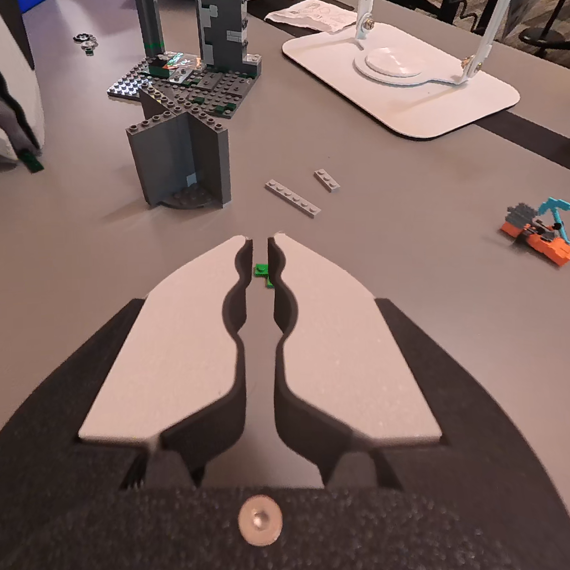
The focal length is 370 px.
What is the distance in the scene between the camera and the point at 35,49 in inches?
14.95

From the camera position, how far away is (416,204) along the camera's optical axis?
0.281m

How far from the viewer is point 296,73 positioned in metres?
0.386

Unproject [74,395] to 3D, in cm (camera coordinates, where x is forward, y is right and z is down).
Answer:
(6.9, -4.1, 2.1)

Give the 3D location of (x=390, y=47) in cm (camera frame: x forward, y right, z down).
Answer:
(42.5, 12.2, -28.4)

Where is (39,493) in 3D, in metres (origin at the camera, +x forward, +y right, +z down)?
(0.056, -0.038, 0.031)

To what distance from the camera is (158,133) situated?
21.8cm

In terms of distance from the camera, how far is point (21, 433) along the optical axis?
0.206ft

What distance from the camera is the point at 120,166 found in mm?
280

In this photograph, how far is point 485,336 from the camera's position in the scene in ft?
0.727

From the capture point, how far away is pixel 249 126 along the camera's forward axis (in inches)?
12.74

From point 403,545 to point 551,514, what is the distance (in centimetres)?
2.5

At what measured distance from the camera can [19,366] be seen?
7.32 inches

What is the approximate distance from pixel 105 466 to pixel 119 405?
0.011 meters
